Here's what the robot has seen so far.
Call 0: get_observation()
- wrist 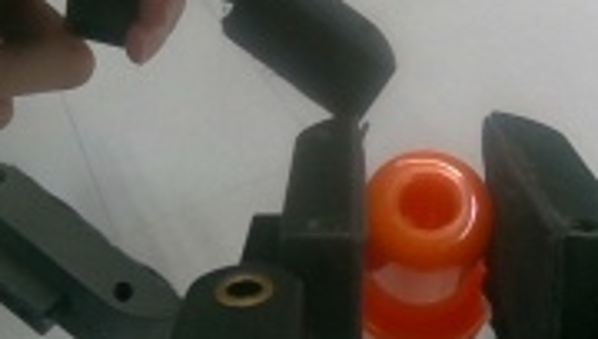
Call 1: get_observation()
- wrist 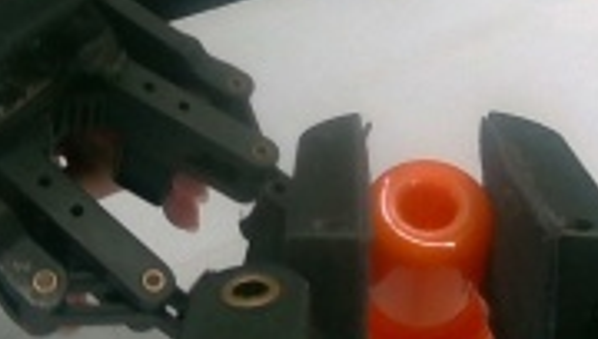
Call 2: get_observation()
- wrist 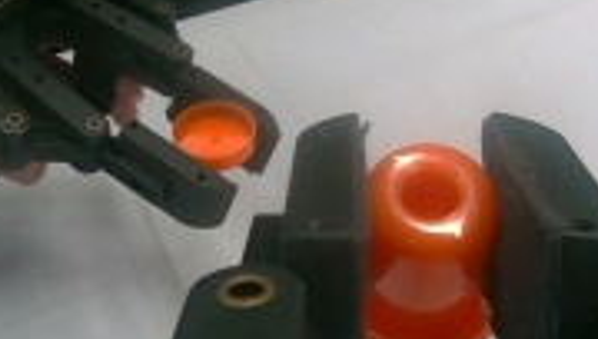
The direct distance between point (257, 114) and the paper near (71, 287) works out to 13 cm.
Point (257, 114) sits 24 cm from the camera.
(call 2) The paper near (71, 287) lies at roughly 32 cm from the camera.
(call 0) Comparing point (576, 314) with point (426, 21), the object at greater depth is point (426, 21).
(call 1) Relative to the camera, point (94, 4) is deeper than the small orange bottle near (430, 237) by 10 cm.
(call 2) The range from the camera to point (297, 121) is 39 cm.
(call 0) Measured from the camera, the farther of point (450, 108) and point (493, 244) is point (450, 108).
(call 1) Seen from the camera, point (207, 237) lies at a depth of 33 cm.
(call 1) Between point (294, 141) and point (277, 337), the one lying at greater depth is point (294, 141).
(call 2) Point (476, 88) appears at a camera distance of 39 cm.
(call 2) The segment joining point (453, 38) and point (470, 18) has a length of 3 cm.
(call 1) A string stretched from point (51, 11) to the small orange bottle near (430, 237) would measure 10 cm.
